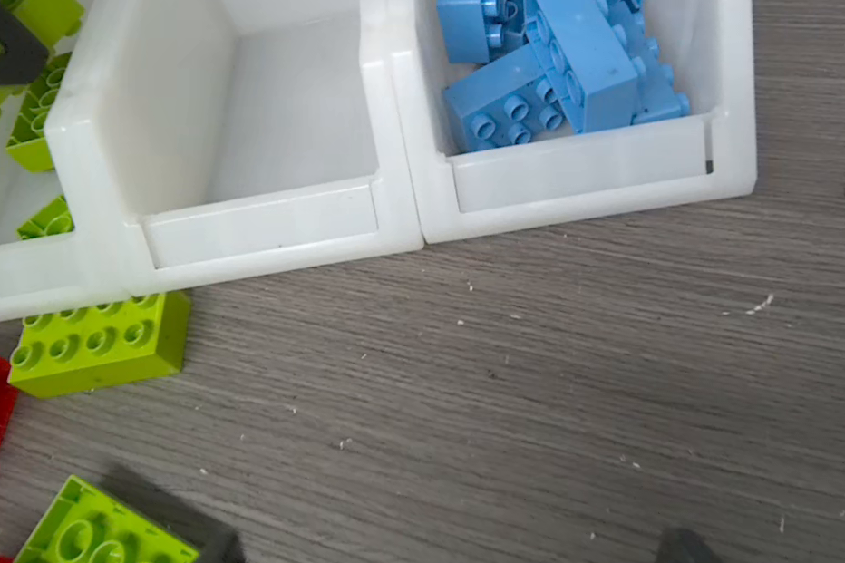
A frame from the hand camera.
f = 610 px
For someone behind the camera facing the same way, is the lime green brick seen at [98, 559] on their right-hand side?
no
Scanning the photo from top to bottom, which of the lime green brick seen at [98, 559] or the block seen at [86, 348] would you reach last?
the lime green brick
